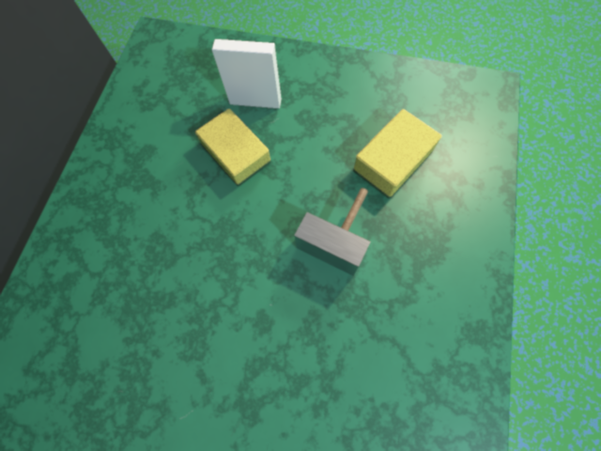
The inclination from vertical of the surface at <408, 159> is 90°.
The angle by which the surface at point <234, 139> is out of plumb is 90°.
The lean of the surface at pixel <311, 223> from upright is 90°.
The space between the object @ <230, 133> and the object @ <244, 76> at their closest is 3.0 cm.
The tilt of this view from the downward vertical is 20°.
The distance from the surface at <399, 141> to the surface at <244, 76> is 21.4 cm.
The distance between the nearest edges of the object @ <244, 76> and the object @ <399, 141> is 14.2 cm.
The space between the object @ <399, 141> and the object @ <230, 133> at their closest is 11.1 cm.
